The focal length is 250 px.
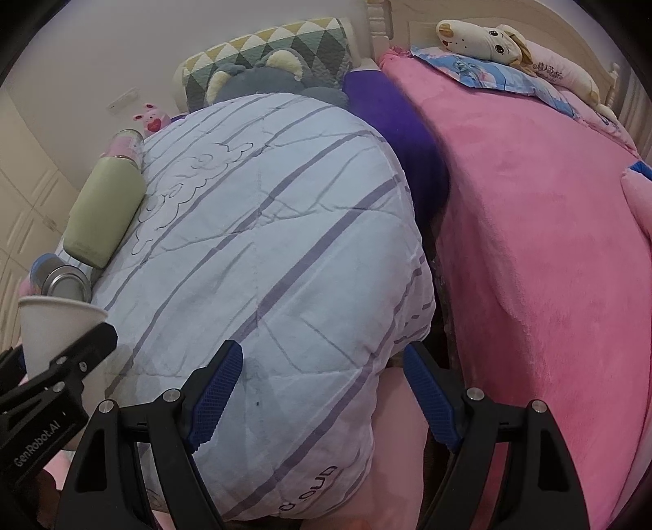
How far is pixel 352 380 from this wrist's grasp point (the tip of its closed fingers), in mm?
23

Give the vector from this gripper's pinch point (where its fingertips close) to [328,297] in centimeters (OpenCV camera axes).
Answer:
(0.3, -2.7, 0.3)

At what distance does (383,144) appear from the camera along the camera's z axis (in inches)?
8.56

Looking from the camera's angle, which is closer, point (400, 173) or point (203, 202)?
point (203, 202)

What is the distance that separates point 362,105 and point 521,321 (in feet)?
1.876

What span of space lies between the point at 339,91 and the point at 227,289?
74.0 centimetres

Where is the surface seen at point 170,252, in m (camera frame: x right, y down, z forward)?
(-0.117, -0.021, 0.170)

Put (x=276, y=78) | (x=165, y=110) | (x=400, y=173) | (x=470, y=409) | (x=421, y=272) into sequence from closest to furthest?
(x=470, y=409), (x=421, y=272), (x=400, y=173), (x=276, y=78), (x=165, y=110)

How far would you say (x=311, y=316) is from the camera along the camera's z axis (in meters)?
0.128

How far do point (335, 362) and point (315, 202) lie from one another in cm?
10.3

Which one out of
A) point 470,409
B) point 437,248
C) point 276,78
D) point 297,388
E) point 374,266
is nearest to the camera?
point 470,409

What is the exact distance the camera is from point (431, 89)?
1.681 feet

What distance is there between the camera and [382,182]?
170 mm

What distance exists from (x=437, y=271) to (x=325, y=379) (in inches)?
20.94

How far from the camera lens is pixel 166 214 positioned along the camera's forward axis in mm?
197

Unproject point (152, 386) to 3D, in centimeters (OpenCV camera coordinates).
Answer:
(-10.6, 6.7, 12.2)

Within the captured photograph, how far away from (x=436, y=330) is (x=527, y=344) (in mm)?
330

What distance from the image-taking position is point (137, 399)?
120 millimetres

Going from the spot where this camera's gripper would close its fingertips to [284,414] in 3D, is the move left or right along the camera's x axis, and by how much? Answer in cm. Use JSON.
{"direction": "left", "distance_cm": 1.9}

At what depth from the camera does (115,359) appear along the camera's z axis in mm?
138

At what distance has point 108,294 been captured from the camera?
171mm

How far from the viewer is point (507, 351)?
284 mm

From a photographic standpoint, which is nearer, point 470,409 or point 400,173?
point 470,409

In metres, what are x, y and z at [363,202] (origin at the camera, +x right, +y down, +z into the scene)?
(0.028, -0.051, 0.159)

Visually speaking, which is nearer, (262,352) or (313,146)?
(262,352)

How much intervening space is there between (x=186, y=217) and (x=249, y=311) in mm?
114

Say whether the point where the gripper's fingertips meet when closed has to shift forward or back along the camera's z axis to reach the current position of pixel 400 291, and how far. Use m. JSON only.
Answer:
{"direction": "forward", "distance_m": 0.022}
